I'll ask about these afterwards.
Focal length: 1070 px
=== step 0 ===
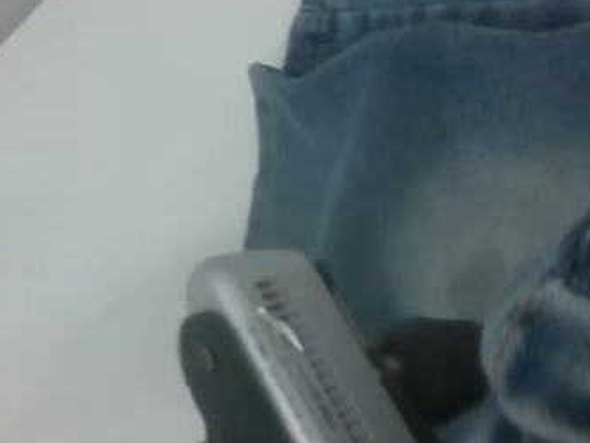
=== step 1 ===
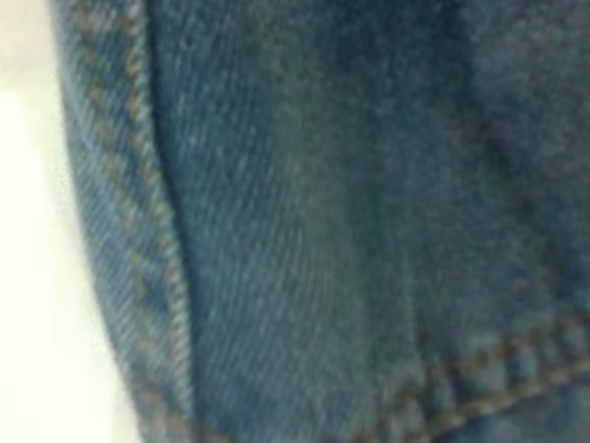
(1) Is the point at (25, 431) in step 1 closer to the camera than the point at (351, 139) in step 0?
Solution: yes
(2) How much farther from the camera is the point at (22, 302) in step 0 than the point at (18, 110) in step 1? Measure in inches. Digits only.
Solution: 20.2
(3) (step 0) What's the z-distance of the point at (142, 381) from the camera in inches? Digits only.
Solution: 22.3
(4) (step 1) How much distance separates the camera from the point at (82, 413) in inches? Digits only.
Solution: 7.1
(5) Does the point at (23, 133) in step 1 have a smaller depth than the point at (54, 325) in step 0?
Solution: yes
